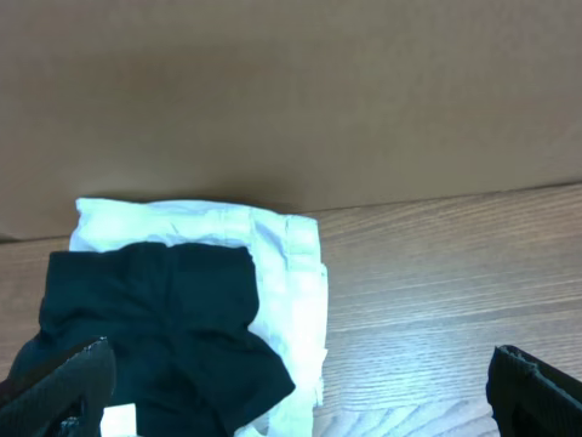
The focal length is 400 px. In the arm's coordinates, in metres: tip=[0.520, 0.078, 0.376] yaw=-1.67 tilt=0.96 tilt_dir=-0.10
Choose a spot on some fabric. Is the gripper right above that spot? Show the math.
Fabric: pixel (176, 222)
Spot straight below the gripper: (299, 418)
Offset right in the picture ~ -0.132 m
Offset up in the picture ~ 0.183 m
Picture right, in the arm's axes = (cos(yaw), sin(yaw)) = (cos(-1.67), sin(-1.67)) = (-0.099, -0.995)
Picture up, in the arm's axes = (-sin(yaw), cos(yaw)) = (0.995, -0.099)
Move = offset right * picture right + offset up * picture up = -0.132 * (-0.099, -0.995) + 0.183 * (0.995, -0.099) = (0.195, 0.113) m
Goal = tip + move = (0.520, 0.078) + (0.195, 0.113) = (0.715, 0.191) m
Distance to move = sqrt(0.195**2 + 0.113**2) = 0.225 m
Lined up (within 0.02 m)? 0.225 >= 0.02, so no
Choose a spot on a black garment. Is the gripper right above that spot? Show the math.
Black garment: pixel (163, 298)
Spot straight below the gripper: (299, 418)
Offset right in the picture ~ -0.128 m
Offset up in the picture ~ 0.098 m
Picture right, in the arm's axes = (cos(yaw), sin(yaw)) = (cos(-1.67), sin(-1.67)) = (-0.099, -0.995)
Picture up, in the arm's axes = (-sin(yaw), cos(yaw)) = (0.995, -0.099)
Move = offset right * picture right + offset up * picture up = -0.128 * (-0.099, -0.995) + 0.098 * (0.995, -0.099) = (0.110, 0.118) m
Goal = tip + move = (0.520, 0.078) + (0.110, 0.118) = (0.630, 0.196) m
Distance to move = sqrt(0.110**2 + 0.118**2) = 0.161 m
Lined up (within 0.02 m)? 0.161 >= 0.02, so no
